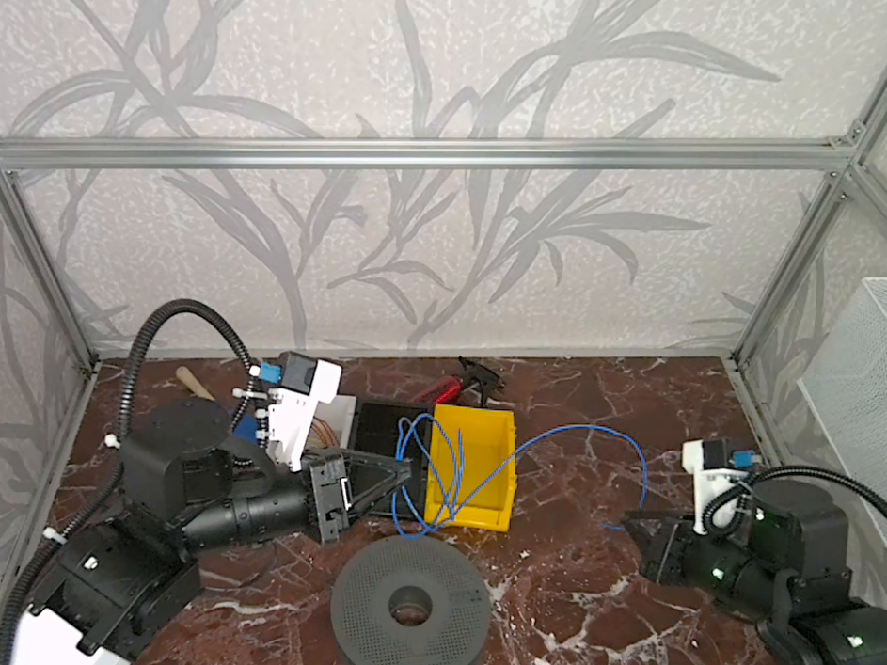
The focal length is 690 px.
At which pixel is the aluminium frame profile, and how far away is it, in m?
(11, 156), 0.957 m
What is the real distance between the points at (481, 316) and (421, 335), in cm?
11.1
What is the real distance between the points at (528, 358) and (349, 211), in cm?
41.0
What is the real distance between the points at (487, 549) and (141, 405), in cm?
62.3
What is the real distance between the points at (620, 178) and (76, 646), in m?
0.946
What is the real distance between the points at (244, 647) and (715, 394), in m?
0.875
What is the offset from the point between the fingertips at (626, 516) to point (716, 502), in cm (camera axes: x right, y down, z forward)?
4.1, -3.0, -11.6
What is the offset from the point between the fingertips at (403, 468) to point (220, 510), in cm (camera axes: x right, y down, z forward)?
-13.7, 2.4, -8.6
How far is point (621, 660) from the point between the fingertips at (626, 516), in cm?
25.4
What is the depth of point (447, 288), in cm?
117.6
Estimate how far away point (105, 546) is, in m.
0.466
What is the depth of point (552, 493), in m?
1.056
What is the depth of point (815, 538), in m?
0.530
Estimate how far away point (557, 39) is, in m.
0.879
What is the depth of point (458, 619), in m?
0.853
